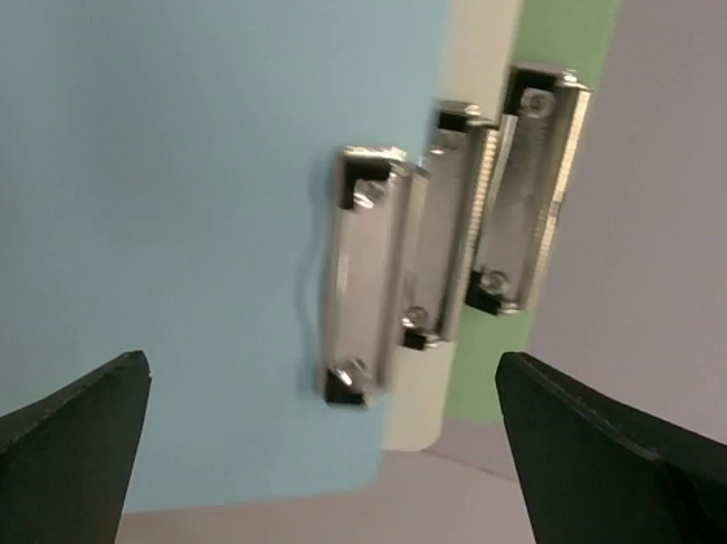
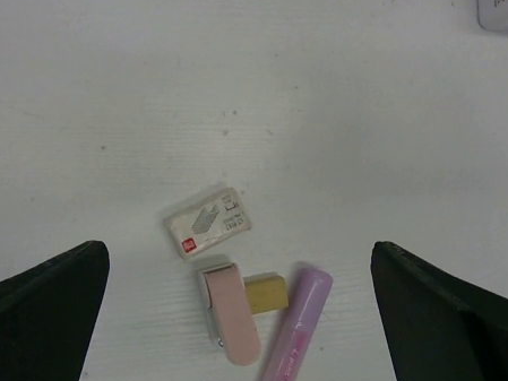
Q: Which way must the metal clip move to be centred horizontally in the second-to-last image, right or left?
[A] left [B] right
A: A
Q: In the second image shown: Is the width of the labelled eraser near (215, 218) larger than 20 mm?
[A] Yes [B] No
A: A
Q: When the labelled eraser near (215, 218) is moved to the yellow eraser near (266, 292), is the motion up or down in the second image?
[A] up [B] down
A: B
